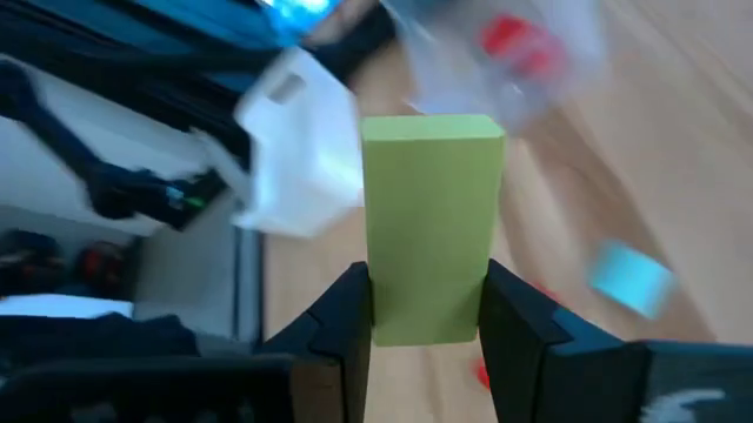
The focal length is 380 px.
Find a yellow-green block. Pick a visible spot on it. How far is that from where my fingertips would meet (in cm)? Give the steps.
Where the fingertips would meet: at (420, 277), depth ~ 10.9 cm
Yellow-green block: at (432, 154), depth ~ 8.1 cm
Ahead = object depth - fingertip depth = 8.1 - 10.9 = -2.8 cm
Right of the fingertips ~ 0.0 cm
Down from the fingertips ~ -3.1 cm
Distance = sqrt(ahead**2 + right**2 + down**2) = sqrt((-2.8)**2 + 0.0**2 + (-3.1)**2) = 4.2 cm
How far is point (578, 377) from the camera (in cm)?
5.4
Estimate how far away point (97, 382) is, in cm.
3.6
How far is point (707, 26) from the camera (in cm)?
24.5
